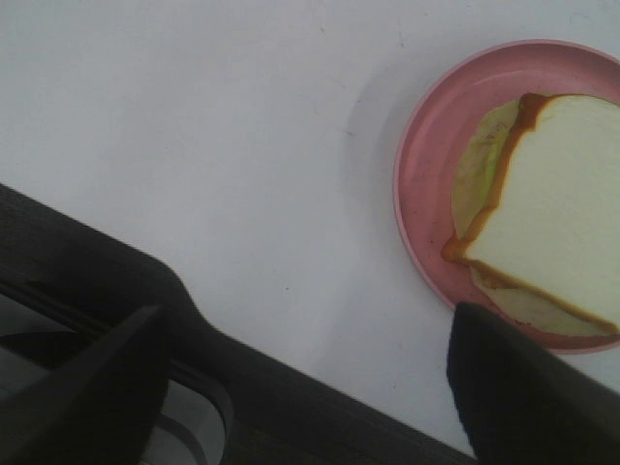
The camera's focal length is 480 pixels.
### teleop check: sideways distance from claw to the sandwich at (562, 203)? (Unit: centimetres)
right 15.3

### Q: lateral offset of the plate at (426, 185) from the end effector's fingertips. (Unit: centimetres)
right 8.6

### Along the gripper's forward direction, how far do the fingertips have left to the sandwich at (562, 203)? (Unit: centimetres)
16.8

